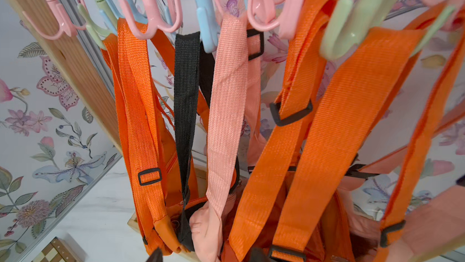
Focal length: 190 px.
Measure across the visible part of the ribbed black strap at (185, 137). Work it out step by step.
Actual span ≈ 28.8 cm
Edge pixels: (182, 243), (188, 34)
Span in the image = sqrt((188 - 182)^2 + (243 - 34)^2) = 209 px
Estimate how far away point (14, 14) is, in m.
0.457
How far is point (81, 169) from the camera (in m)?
0.705
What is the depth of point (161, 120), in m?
0.252
